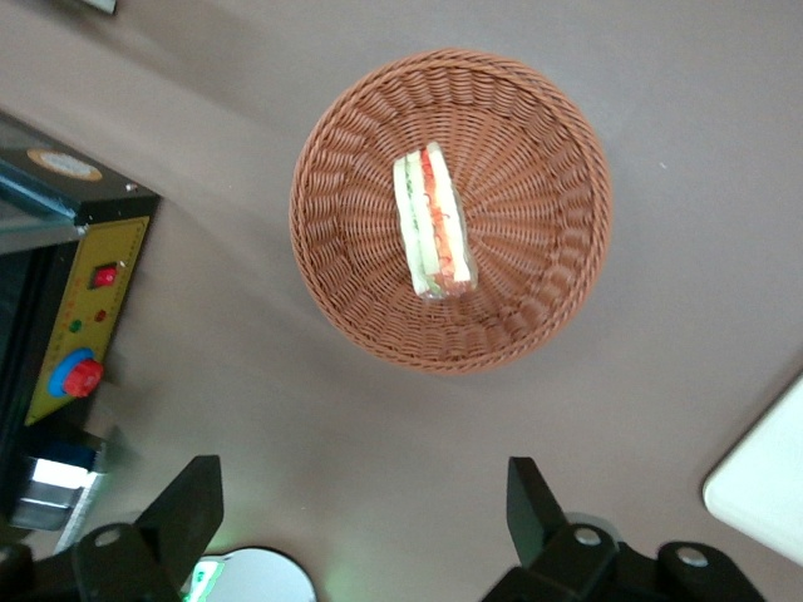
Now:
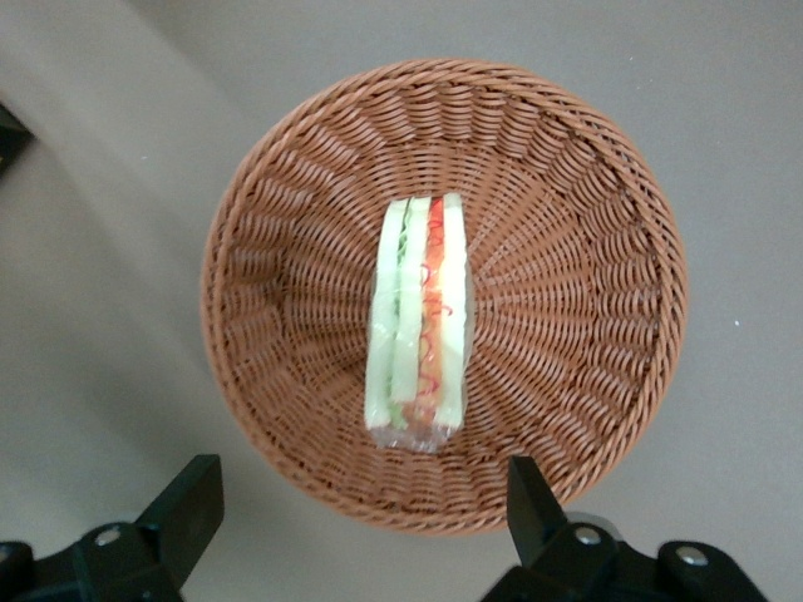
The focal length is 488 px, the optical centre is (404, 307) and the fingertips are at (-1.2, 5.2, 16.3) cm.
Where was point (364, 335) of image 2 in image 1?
[405, 255]
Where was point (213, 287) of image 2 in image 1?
[302, 251]
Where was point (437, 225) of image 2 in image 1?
[427, 166]
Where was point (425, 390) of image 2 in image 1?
[444, 264]
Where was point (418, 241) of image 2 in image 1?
[418, 180]
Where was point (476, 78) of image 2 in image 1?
[422, 64]
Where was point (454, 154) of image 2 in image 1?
[427, 115]
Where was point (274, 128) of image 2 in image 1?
[308, 139]
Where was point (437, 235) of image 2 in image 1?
[429, 172]
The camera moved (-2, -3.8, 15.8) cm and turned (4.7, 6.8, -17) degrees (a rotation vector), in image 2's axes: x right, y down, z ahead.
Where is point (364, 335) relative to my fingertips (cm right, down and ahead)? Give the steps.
In image 1: (405, 255)
Lens distortion: small
Without the rotation = (405, 255) rotated by (-4.7, -6.8, 17) degrees = (357, 289)
Shift in y = 289 - 335 = -46 px
Pixels from centre = 289 - 307 = -18 px
Depth = (focal length × move down - pixels from centre × move ahead) / shift = (488 × (-3.8) - (-18) × 15.8) / (-46) = (-1854.4 - (-284.4)) / (-46) = -1570 / (-46) = 34.1 cm
Right of the camera = (x - centre x) × depth / focal length = (364 - 404) × 34.1 / 488 = -2.8 cm
Down from the camera = (y - centre y) × depth / focal length = (335 - 307) × 34.1 / 488 = 2.0 cm
From the fingertips = (right, down, depth) - fingertips = (-2.8, 2.0, 34.1) - (-1.2, 5.2, 16.3) = (-1.6, -3.2, 17.8) cm
Between the fingers? no
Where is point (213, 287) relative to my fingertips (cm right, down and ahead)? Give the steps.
In image 1: (302, 251)
Lens distortion: small
Without the rotation = (302, 251) rotated by (-4.7, -6.8, 17) degrees = (257, 253)
Shift in x = 257 - 213 = 44 px
Pixels from centre = 257 - 404 = -147 px
Depth = (focal length × move right - pixels from centre × move ahead) / shift = (488 × (-2) - (-147) × 15.8) / 44 = (-976 - (-2322.6)) / 44 = 1346.6 / 44 = 30.6 cm
Right of the camera = (x - centre x) × depth / focal length = (213 - 404) × 30.6 / 488 = -12.0 cm
Down from the camera = (y - centre y) × depth / focal length = (287 - 307) × 30.6 / 488 = -1.3 cm
From the fingertips = (right, down, depth) - fingertips = (-12.0, -1.3, 30.6) - (-1.2, 5.2, 16.3) = (-10.8, -6.5, 14.3) cm
Between the fingers? no
